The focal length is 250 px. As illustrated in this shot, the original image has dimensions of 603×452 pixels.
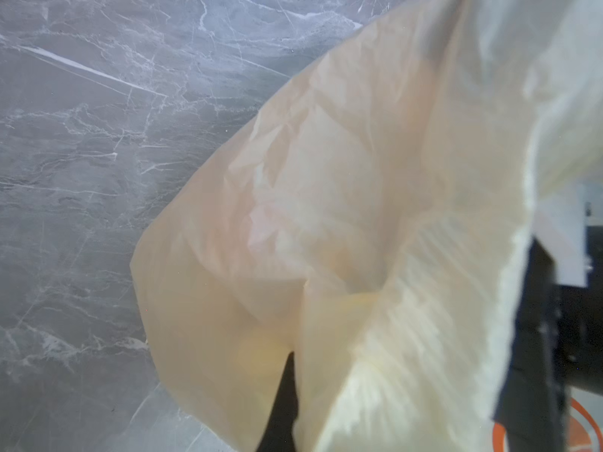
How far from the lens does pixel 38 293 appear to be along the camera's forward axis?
20.3cm

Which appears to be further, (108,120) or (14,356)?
(108,120)

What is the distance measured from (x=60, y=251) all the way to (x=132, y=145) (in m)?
0.10

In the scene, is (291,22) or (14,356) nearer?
(14,356)

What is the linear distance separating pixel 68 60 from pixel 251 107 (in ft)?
0.57

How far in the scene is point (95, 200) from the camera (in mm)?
221

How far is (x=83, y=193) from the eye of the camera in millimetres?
221

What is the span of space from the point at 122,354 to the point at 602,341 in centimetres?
27.2

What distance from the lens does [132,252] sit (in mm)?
218

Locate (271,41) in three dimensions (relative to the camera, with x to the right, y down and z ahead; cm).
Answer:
(-3.3, -18.8, 27.4)

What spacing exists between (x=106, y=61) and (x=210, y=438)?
1.082 ft

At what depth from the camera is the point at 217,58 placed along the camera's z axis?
0.856 feet

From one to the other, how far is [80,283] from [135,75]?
18.5 cm

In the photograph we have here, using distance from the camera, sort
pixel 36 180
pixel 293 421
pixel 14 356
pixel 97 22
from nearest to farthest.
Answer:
1. pixel 293 421
2. pixel 14 356
3. pixel 36 180
4. pixel 97 22

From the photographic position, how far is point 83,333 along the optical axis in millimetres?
204

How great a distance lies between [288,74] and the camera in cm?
27.0

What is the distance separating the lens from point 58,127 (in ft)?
0.74

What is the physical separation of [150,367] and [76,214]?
0.448ft

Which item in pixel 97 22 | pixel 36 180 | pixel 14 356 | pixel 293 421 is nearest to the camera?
pixel 293 421

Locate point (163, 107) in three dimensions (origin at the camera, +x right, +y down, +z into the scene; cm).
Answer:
(-13.3, -10.7, 24.4)

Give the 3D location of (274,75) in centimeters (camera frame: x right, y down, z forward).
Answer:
(-2.8, -14.9, 26.7)

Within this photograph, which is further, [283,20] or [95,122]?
[283,20]

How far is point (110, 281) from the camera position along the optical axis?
0.697ft
